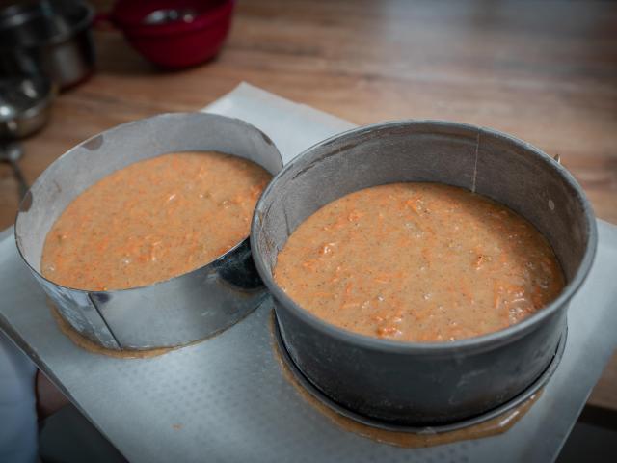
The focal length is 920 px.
Prompt: How far away from the viewer does the cake pan base near (420, 429) sit (inches)? Digits only.
Response: 23.1

